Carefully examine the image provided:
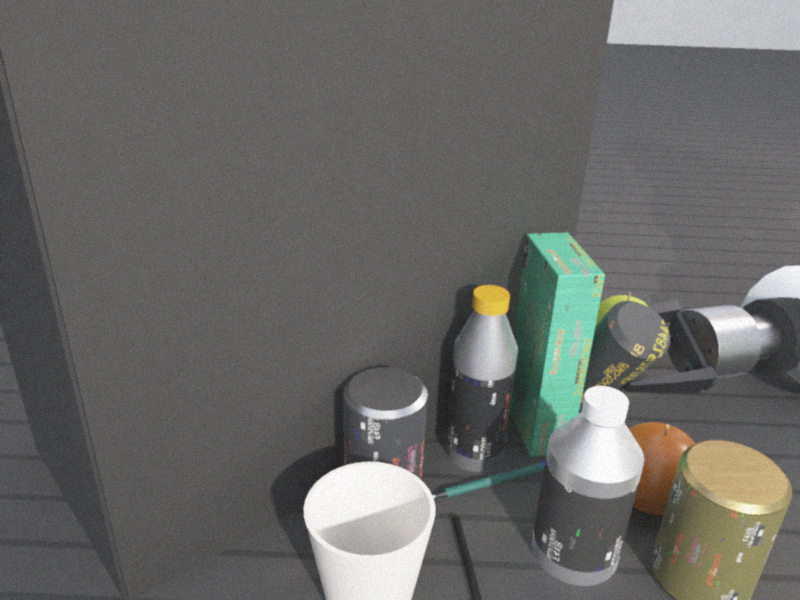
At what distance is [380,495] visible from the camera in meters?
0.53

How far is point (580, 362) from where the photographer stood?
24.44 inches

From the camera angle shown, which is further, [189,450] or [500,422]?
[500,422]

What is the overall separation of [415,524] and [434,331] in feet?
0.58

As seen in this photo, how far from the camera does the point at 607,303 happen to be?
2.660ft

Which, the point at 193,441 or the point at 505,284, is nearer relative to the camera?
the point at 193,441

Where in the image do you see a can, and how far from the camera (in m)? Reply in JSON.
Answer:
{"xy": [719, 522], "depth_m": 0.479}

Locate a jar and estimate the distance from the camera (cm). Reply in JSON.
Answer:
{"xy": [625, 345], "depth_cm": 60.7}

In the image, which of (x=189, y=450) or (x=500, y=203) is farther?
(x=500, y=203)

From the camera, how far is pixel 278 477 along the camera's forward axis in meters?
0.57

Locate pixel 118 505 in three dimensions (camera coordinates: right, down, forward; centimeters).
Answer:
(-19.0, 13.9, 47.5)

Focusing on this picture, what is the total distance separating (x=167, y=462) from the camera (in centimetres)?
48.8

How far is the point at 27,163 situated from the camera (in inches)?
13.98

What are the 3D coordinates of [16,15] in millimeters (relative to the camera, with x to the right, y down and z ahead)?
(-179, -133, 327)

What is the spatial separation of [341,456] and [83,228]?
12.17 inches

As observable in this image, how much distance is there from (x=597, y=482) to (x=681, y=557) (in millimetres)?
93

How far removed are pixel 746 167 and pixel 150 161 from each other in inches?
55.44

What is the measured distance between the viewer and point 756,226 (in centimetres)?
119.5

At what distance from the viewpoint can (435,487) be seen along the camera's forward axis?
0.63m
